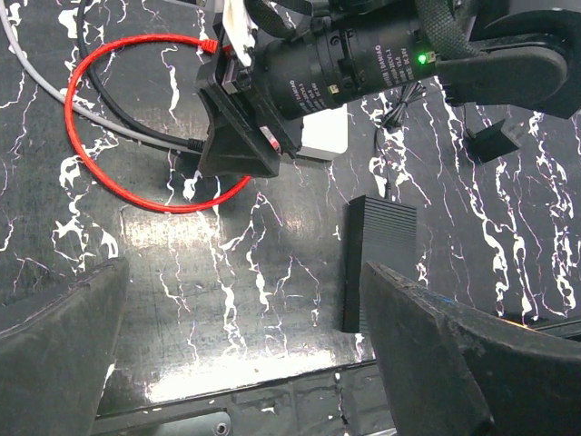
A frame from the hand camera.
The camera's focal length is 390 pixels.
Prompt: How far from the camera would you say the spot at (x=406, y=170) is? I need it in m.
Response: 0.479 m.

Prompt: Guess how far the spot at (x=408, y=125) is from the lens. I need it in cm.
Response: 49.7 cm.

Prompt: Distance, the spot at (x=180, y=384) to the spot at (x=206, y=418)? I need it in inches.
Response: 1.4 in.

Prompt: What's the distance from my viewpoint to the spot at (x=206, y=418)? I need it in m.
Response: 0.325 m.

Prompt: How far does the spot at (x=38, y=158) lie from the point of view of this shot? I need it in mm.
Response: 316 mm.

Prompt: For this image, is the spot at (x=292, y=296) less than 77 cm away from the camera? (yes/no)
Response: Yes.

